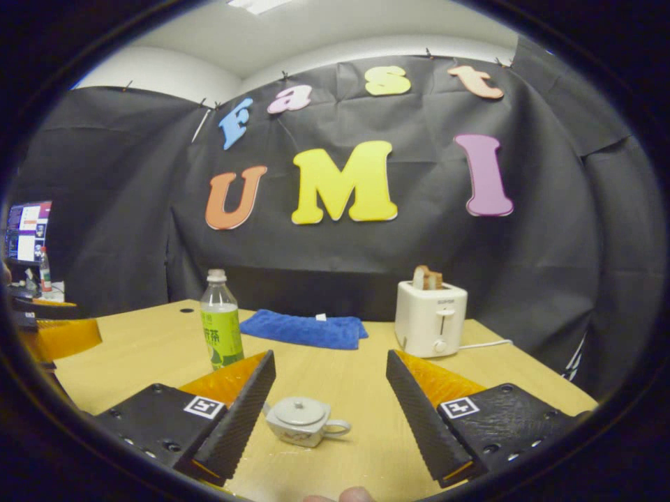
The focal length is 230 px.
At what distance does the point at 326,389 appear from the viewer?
11.80 inches

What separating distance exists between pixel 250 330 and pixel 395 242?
1.644 feet

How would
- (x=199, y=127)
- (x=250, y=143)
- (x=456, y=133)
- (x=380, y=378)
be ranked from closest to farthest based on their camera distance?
(x=380, y=378)
(x=456, y=133)
(x=250, y=143)
(x=199, y=127)

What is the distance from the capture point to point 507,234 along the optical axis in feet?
1.667

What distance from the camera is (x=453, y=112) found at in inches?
22.61

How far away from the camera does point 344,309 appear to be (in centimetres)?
68.4

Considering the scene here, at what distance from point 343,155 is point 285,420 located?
2.635ft

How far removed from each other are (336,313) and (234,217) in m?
0.588

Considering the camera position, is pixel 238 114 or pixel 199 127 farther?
pixel 199 127

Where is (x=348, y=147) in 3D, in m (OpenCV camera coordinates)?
(0.049, -0.420, 0.712)

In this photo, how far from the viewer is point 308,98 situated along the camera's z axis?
31.81 inches

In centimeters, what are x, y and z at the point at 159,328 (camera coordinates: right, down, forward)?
(-51.1, 24.9, 45.4)

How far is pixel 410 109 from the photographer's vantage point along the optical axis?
0.649 metres

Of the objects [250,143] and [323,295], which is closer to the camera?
[323,295]

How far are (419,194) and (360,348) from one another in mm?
516

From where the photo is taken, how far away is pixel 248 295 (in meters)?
0.783

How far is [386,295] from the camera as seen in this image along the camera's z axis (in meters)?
0.645
